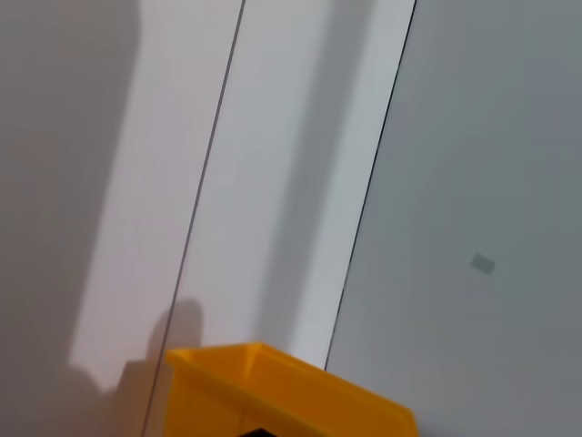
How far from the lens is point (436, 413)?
811mm

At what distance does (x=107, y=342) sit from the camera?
0.482 m

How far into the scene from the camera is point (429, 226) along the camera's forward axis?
2.755ft

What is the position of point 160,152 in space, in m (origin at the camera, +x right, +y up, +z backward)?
(-0.106, 0.059, -0.473)

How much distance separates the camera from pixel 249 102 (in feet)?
1.829

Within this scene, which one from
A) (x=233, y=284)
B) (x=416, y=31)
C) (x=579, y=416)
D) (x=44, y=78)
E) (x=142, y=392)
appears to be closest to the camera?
(x=44, y=78)

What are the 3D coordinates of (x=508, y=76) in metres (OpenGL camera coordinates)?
(0.318, 0.207, -0.796)

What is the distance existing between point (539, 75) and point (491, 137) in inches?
4.04

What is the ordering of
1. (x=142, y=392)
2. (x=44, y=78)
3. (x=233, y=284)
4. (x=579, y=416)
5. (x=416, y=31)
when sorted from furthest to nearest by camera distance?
(x=416, y=31) > (x=579, y=416) > (x=233, y=284) > (x=142, y=392) > (x=44, y=78)

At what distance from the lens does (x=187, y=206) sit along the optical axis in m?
0.521

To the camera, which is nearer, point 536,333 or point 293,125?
point 293,125

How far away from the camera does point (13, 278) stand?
391 mm

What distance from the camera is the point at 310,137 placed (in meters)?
0.680

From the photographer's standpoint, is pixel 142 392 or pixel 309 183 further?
pixel 309 183

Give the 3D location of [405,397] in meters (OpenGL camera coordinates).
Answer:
(0.180, -0.264, -0.834)

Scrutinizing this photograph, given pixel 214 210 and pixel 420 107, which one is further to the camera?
pixel 420 107

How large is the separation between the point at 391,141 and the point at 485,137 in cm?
13.7

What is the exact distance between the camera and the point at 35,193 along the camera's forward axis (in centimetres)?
38.8

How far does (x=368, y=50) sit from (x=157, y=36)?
1.268 feet

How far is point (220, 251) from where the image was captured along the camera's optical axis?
0.583 m

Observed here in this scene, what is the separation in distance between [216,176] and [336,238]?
314mm

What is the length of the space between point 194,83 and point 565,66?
547 mm

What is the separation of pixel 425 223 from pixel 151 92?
52.0 cm
